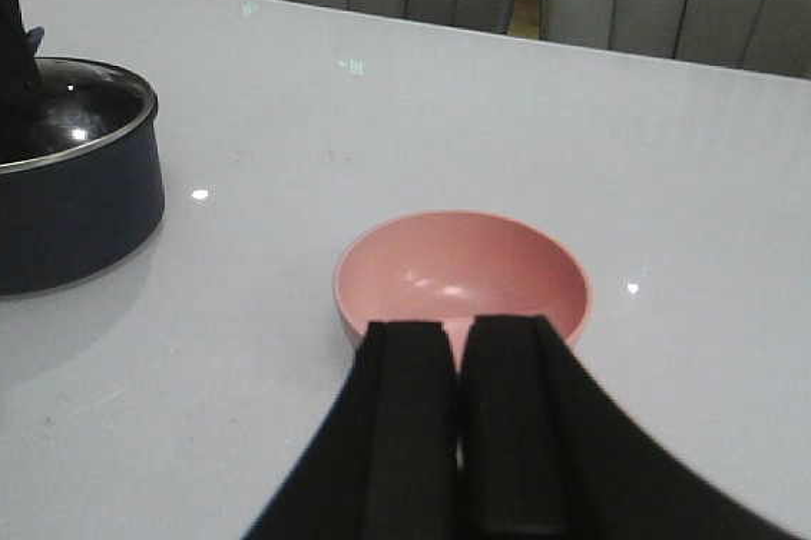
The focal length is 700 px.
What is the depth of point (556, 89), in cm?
76.9
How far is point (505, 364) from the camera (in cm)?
10.0
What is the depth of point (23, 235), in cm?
40.0
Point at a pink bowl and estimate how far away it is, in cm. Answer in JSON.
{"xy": [447, 267], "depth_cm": 41.8}
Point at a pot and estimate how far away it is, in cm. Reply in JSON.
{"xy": [75, 178], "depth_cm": 39.9}
